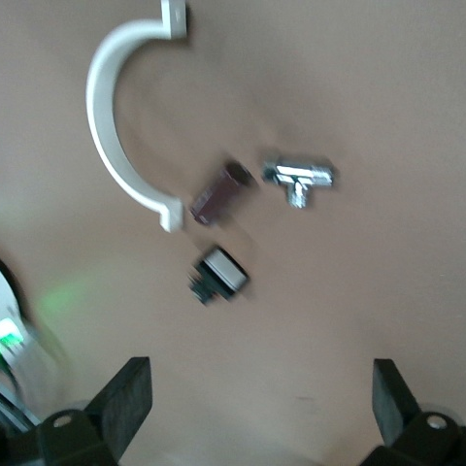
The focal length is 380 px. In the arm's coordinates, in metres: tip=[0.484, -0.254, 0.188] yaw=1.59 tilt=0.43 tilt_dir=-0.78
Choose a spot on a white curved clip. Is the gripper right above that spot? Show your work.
White curved clip: at (132, 34)
Spot straight below the gripper: (340, 228)
Error right in the image ≈ -0.173 m
Error up in the image ≈ 0.162 m
Image right, in the arm's axes = (cos(yaw), sin(yaw)) = (cos(1.59), sin(1.59)) = (-0.019, 1.000)
Image up, in the arm's axes = (-sin(yaw), cos(yaw)) = (-1.000, -0.019)
Move = error right × image right + error up × image up = -0.173 × (-0.019, 1.000) + 0.162 × (-1.000, -0.019) = (-0.159, -0.176) m
Goal = tip + move = (0.484, -0.254) + (-0.159, -0.176) = (0.325, -0.430) m
Distance to move = √((-0.159)² + (-0.176)²) = 0.237 m
Lined up (within 0.02 m)? 0.237 ≥ 0.02, so no
